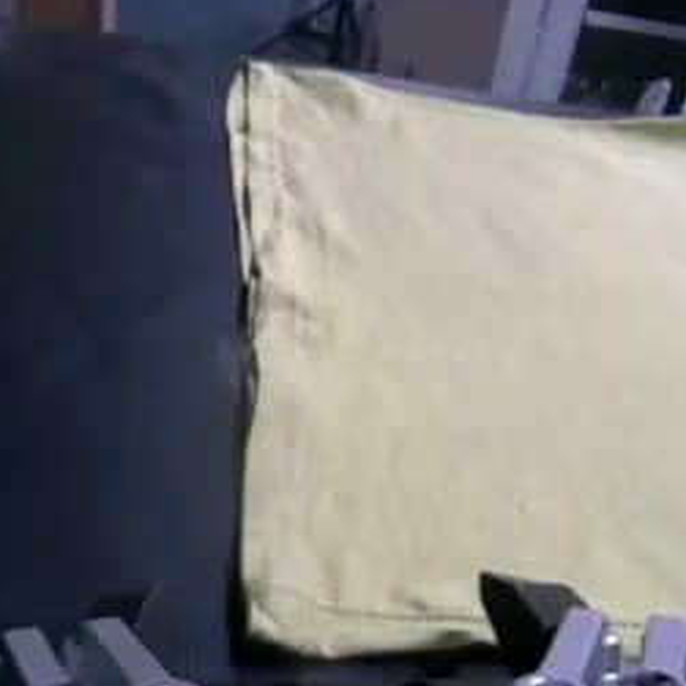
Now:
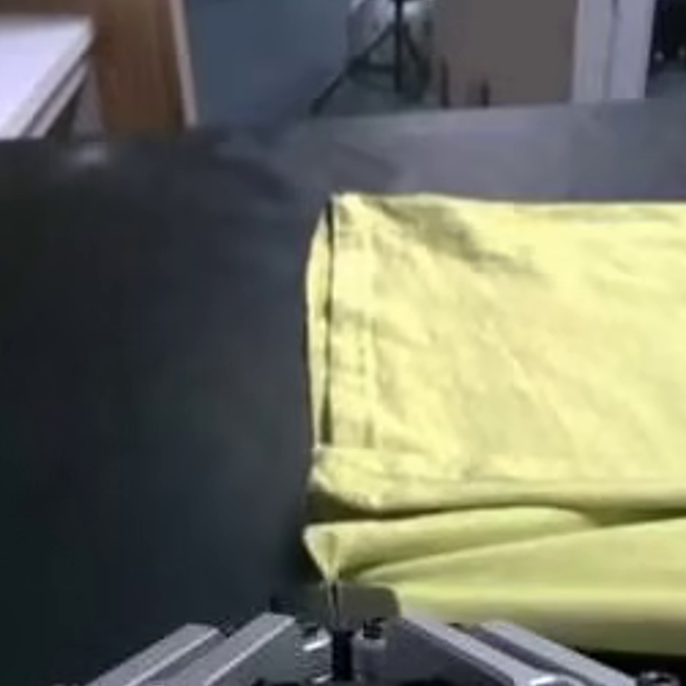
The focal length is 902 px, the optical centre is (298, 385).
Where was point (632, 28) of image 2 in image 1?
[556, 44]
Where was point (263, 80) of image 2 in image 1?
[198, 22]
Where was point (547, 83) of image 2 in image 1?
[468, 78]
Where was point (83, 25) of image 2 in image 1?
out of view
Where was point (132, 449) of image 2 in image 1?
out of view
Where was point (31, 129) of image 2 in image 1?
out of view
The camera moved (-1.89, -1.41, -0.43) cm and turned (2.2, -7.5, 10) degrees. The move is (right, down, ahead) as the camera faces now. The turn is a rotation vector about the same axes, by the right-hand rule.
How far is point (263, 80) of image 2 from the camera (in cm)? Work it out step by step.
In image 1: (198, 22)
Lens distortion: small
With the camera's turn undone = (198, 22) rotated by (-2.2, 7.5, -10) degrees = (260, 77)
Disparity in x = 260 − 263 = -3 px, too small to triangulate
Depth by eye ≈ 374.6 cm
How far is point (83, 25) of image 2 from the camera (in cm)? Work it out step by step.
In image 1: out of view, so can't triangulate
Depth by eye ≈ 108.0 cm
